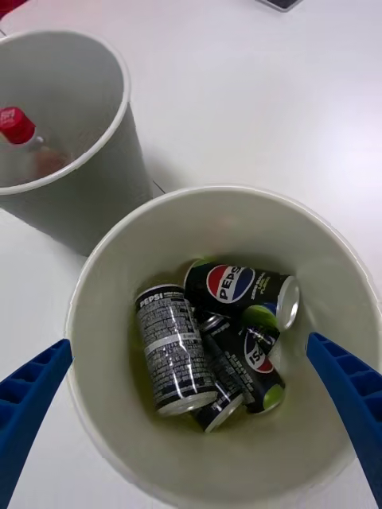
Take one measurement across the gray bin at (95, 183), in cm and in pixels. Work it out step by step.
Actual span ≈ 26.6 cm
Edges: (76, 33), (76, 252)
Apparent span = 252 − 33 = 219 px
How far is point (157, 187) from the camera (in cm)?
51.4
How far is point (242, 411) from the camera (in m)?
0.34
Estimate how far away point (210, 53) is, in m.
0.62
